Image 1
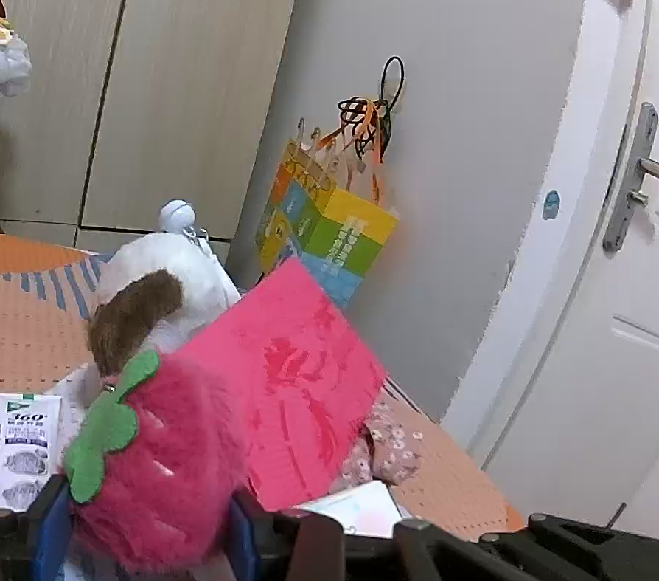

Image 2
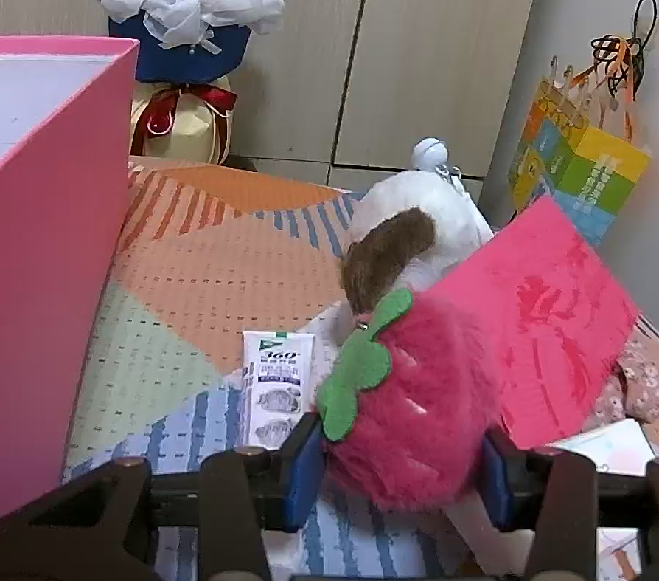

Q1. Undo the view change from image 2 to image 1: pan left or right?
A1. left

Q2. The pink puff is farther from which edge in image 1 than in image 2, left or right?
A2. right

